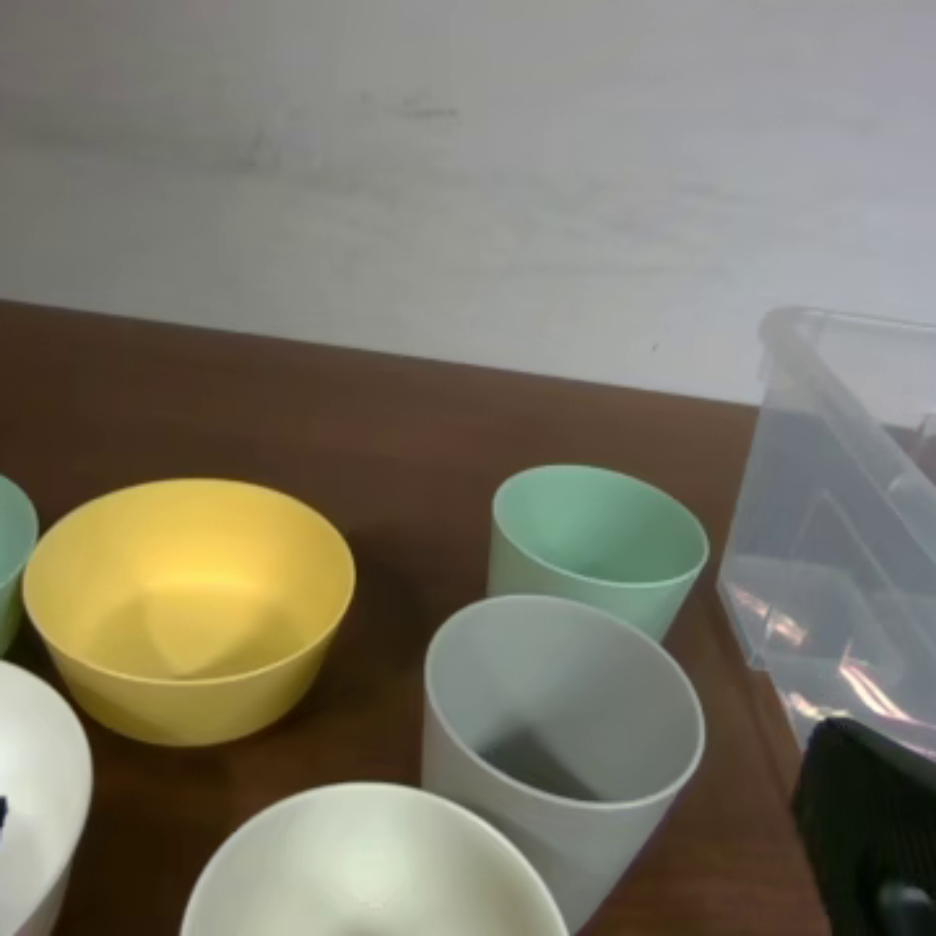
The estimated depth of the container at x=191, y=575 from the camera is 369 mm.
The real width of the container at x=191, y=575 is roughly 115 mm.
